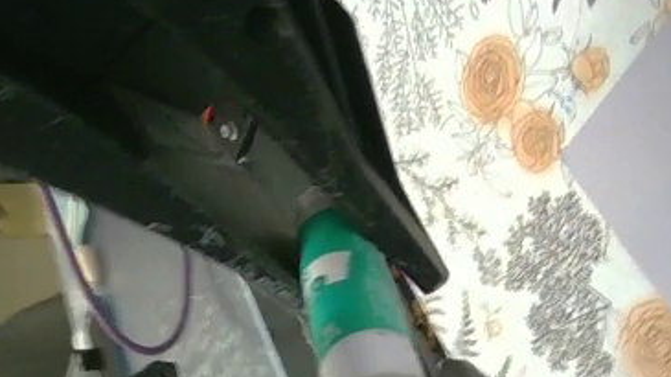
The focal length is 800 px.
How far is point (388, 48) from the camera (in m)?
0.437
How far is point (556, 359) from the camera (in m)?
0.351
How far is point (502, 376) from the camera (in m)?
0.381
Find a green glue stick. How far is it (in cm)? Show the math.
Position in the image: (361, 333)
Edge pixels: (312, 336), (408, 319)
Apparent size = √((408 - 312)² + (336 - 319)²) = 97 px
True size ≈ 1.9 cm
Depth = focal length · true size / apparent size = 800 · 1.9 / 97 = 15.7 cm
